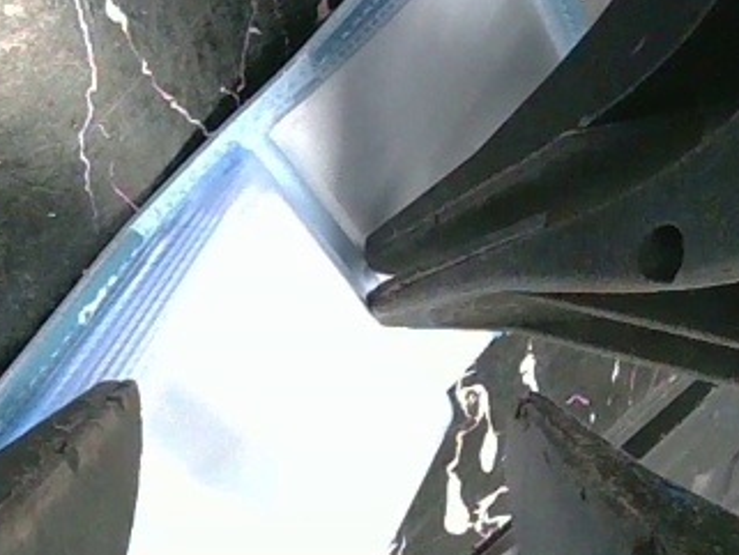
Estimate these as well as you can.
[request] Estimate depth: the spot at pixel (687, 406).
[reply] 38.2 cm
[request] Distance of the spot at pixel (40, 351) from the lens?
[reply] 16.5 cm
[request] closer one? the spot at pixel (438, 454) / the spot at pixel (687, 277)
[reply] The spot at pixel (687, 277)
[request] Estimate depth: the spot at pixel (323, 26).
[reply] 18.3 cm
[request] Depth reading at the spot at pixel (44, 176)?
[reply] 15.7 cm
